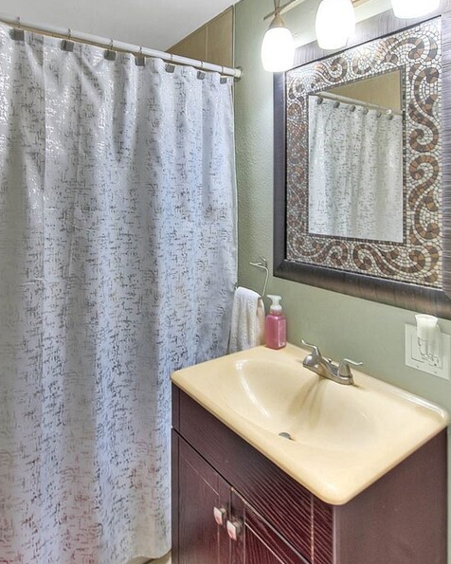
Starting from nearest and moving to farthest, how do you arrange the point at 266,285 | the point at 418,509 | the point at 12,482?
the point at 418,509, the point at 12,482, the point at 266,285

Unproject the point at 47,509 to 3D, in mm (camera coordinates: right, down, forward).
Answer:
(-603, 767, 1270)

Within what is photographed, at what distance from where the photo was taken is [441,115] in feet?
3.22

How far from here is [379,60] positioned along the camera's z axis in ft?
3.58

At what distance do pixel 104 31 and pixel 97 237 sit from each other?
114 centimetres

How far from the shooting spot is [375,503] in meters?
0.83

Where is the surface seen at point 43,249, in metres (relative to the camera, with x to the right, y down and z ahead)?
(-0.58, -0.10, 1.17)

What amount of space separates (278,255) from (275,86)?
24.9 inches

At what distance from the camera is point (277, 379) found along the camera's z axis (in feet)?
4.17

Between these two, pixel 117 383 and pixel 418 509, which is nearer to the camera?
pixel 418 509

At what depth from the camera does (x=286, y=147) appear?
55.1 inches

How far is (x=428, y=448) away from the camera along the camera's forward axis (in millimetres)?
977

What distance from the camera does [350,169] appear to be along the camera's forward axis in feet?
4.01

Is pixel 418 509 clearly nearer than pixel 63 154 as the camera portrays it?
Yes

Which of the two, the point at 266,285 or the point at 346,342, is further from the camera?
the point at 266,285

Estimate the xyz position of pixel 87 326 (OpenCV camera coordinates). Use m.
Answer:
(-0.47, 0.15, 1.27)

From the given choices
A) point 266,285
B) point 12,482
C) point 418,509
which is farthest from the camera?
point 266,285

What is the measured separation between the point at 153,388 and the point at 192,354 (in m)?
0.22

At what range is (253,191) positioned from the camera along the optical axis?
5.19 feet

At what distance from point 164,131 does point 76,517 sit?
4.64 feet

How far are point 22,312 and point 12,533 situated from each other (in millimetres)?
707

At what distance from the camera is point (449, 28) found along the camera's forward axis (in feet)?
3.11

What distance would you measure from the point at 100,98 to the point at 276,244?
81 cm
